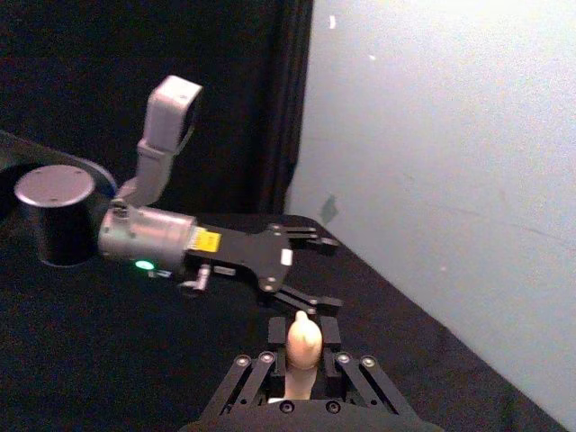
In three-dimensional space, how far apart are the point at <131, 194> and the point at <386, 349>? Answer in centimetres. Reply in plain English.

Roughly 34.7 cm.

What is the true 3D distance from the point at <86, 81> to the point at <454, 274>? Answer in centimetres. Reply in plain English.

It comes to 78.6 cm.

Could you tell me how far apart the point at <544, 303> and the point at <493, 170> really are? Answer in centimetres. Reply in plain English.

Around 16.6 cm.

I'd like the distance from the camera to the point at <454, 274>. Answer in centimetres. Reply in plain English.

Roughly 50.1 cm.

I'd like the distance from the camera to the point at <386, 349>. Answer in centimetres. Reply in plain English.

About 44.1 cm.

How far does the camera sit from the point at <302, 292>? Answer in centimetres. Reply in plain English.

Depth: 54.7 cm.

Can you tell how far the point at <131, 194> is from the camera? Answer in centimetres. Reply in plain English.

It's 29.2 cm away.

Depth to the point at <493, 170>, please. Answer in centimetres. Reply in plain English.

It's about 44.4 cm away.

